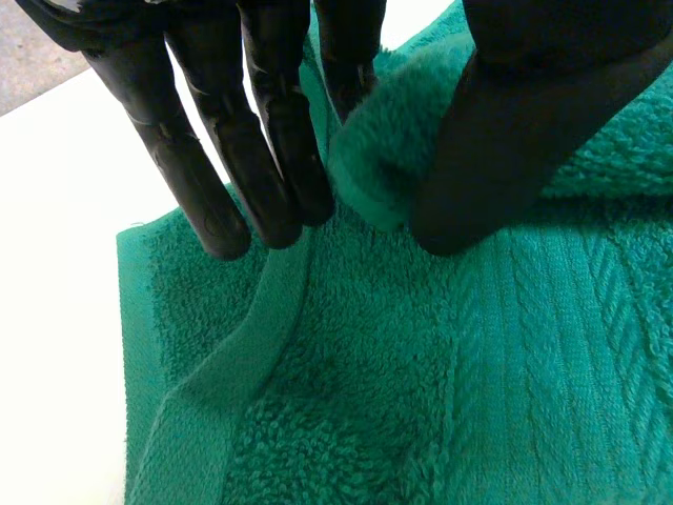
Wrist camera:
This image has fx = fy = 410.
Q1. In this photo, does point (65, 115) lie less than 20 cm from the point the shot was taken from? (yes/no)
A1. no

Q2. how far away is point (49, 76) from the camera in this shot
A2. 49.7 cm

Q3. Range to point (76, 93)?
A3. 46.8 cm

Q4. Depth of point (31, 76) from the viewer?
A4. 48.5 cm

Q5. i need the depth for point (23, 107)
A5. 48.2 cm

Q6. Let me know the depth of point (52, 66).
A6. 49.4 cm

